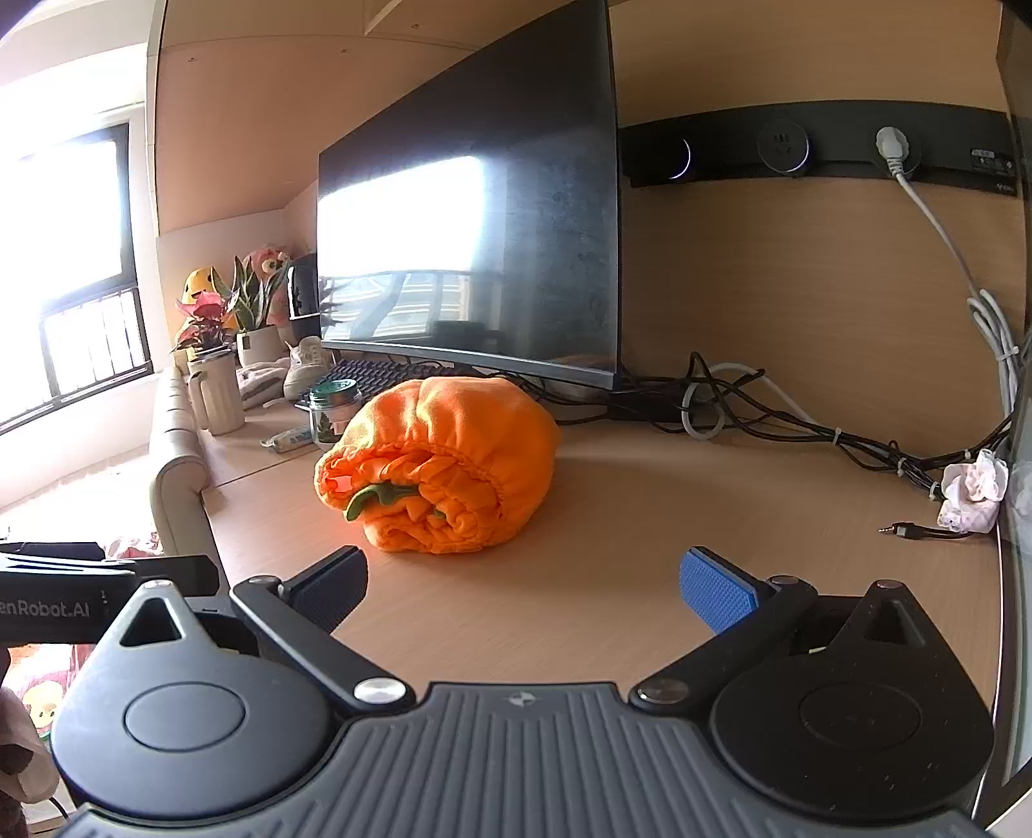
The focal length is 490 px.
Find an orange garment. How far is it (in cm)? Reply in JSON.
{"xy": [446, 468], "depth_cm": 35.5}
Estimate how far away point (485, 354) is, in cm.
57.3
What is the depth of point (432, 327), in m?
0.648
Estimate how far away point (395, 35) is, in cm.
51.1
